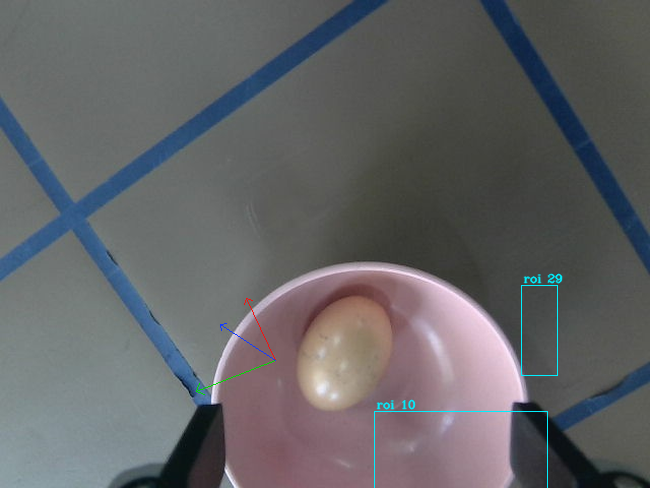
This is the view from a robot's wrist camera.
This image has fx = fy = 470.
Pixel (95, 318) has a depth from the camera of 0.260 meters.
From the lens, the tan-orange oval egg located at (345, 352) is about 0.219 meters away.
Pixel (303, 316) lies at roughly 0.231 meters from the camera.
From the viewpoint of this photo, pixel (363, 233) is 0.246 meters away.
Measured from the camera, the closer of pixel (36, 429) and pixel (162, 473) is pixel (162, 473).
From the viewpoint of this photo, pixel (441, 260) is 0.245 meters away.
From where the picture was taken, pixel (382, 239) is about 0.245 meters away.
